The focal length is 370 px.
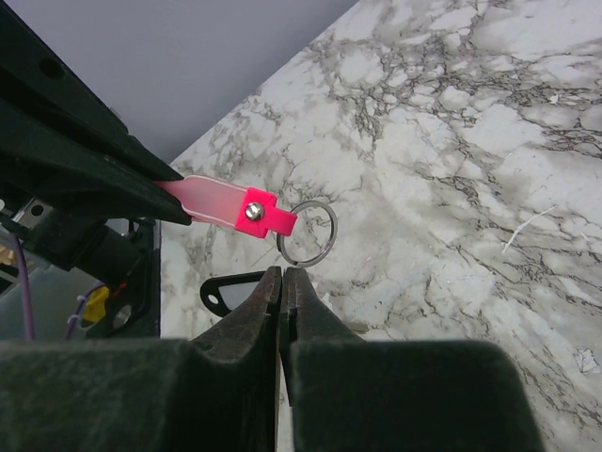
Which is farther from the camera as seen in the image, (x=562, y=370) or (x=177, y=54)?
(x=177, y=54)

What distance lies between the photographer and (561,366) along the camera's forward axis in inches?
6.84

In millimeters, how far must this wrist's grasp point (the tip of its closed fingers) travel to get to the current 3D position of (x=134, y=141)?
89

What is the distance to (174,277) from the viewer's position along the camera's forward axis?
0.428 m

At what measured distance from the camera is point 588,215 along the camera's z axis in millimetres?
207

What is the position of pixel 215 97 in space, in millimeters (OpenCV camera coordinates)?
(-160, -239, 678)

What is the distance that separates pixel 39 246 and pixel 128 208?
0.281m

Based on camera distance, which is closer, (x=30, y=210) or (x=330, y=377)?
(x=330, y=377)

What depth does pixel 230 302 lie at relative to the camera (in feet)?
0.542

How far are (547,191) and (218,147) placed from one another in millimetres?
470

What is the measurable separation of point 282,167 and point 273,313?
352mm

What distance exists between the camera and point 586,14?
0.986 feet

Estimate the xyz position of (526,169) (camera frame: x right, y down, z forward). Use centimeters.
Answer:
(15.0, -3.9, 24.7)

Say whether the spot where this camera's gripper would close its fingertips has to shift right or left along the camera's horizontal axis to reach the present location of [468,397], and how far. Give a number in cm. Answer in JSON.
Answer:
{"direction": "right", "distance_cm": 2.1}

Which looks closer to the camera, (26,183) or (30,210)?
(26,183)

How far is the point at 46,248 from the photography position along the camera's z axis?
1.274 ft

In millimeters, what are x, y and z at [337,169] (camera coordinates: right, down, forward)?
(34, -59, 370)

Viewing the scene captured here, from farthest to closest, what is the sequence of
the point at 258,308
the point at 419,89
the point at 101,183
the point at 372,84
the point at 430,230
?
the point at 372,84
the point at 419,89
the point at 430,230
the point at 101,183
the point at 258,308

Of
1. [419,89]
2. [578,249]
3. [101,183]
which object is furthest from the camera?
[419,89]

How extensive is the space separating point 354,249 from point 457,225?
0.261ft

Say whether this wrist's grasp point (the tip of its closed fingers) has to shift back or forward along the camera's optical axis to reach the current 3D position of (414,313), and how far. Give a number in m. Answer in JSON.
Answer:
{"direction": "forward", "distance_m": 0.083}

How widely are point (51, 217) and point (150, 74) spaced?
34.2 centimetres

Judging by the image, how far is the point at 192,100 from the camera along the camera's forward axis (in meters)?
0.670

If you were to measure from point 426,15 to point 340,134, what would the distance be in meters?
0.201

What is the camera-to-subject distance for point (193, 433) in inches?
1.23

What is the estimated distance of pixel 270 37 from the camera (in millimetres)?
649

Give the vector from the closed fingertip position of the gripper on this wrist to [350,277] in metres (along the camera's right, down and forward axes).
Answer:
(0.043, 0.019, 0.130)
